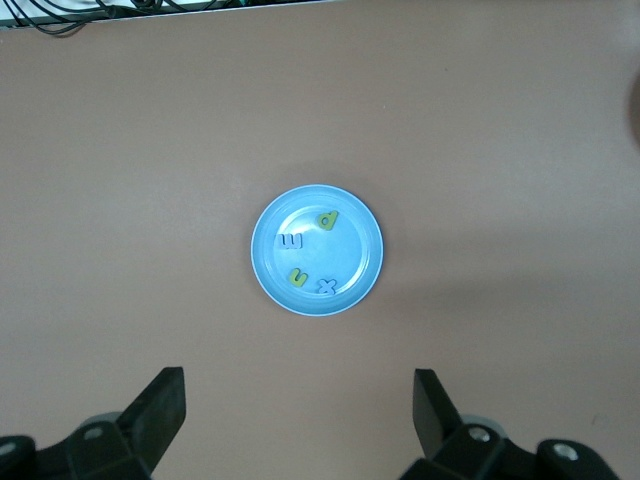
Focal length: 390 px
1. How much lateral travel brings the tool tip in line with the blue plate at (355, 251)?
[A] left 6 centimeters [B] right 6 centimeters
B
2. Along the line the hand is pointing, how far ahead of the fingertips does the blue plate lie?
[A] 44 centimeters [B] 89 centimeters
A
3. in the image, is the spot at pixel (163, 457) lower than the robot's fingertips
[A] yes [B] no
A
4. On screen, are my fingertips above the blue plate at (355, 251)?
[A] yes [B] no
B
